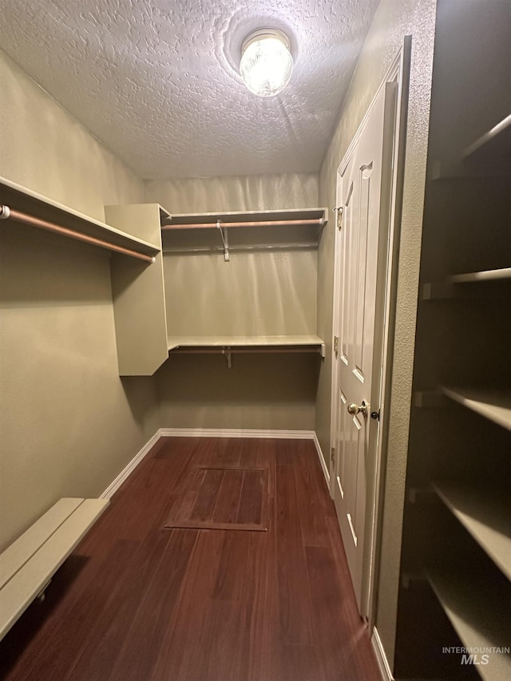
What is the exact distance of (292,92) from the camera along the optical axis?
4.95ft

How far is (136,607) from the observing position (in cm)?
126

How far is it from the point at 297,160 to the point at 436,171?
6.09ft

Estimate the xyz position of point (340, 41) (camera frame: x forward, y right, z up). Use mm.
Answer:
(1227, 393, 1385)

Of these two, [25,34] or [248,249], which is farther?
[248,249]

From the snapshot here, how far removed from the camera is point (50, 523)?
1.36 metres

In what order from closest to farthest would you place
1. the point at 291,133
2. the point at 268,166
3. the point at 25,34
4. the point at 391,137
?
the point at 391,137 < the point at 25,34 < the point at 291,133 < the point at 268,166

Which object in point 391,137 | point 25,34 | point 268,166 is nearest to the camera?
point 391,137

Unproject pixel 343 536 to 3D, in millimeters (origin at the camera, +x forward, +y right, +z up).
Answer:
(1523, 507, -1124)

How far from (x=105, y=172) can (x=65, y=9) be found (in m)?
0.99

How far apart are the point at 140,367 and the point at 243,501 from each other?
1.29 m

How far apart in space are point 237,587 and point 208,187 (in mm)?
2976

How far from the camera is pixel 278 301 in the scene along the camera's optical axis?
2.62m

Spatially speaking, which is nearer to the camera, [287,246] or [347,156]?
[347,156]

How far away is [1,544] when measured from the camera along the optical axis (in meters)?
1.22

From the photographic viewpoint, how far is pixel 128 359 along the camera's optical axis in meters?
2.14

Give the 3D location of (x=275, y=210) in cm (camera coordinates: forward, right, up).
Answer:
(234, 17, 115)

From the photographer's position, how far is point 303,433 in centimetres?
278

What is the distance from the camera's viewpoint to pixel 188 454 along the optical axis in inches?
100.0

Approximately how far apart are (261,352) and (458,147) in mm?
2050

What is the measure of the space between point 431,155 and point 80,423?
7.10ft

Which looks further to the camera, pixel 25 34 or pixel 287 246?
pixel 287 246

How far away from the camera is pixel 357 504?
1272 millimetres
